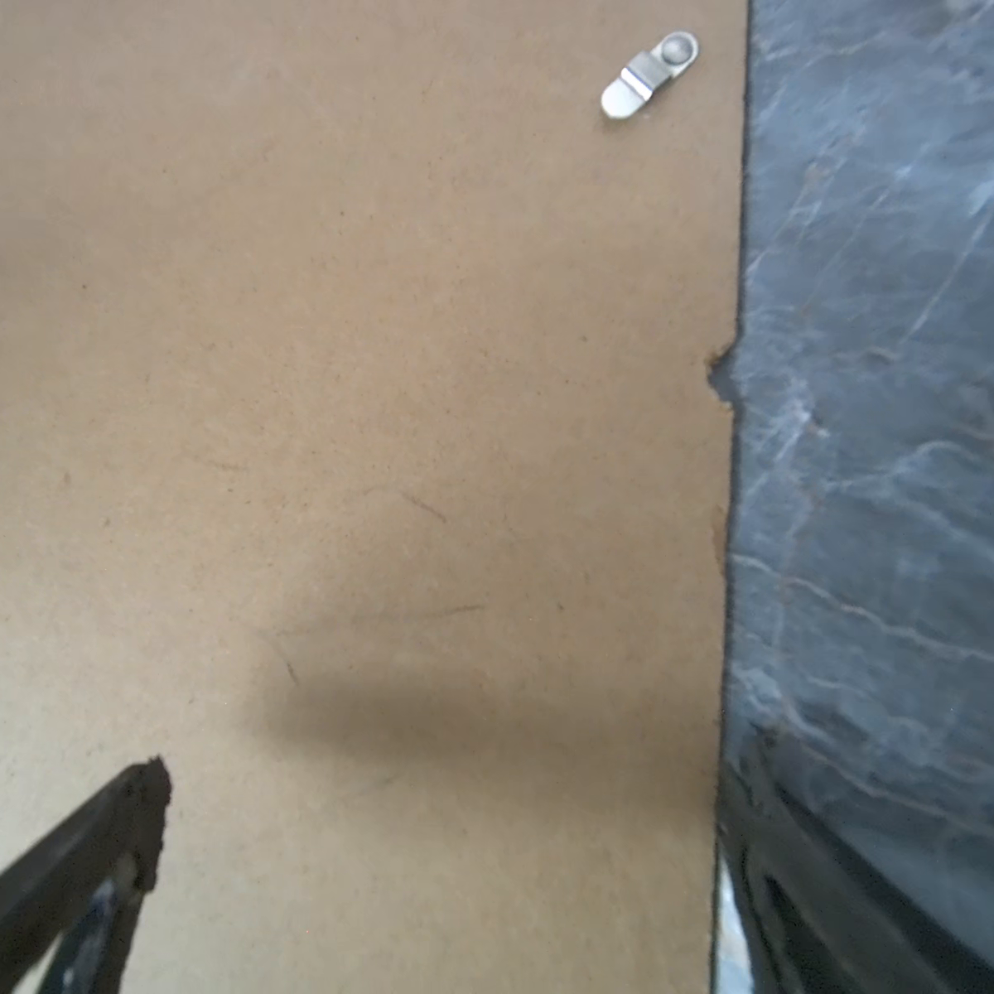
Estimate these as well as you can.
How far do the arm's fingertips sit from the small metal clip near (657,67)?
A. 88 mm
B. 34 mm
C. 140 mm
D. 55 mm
C.
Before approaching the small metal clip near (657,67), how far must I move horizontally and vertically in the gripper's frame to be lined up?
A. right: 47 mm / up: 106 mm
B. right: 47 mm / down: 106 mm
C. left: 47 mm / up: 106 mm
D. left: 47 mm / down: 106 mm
A.
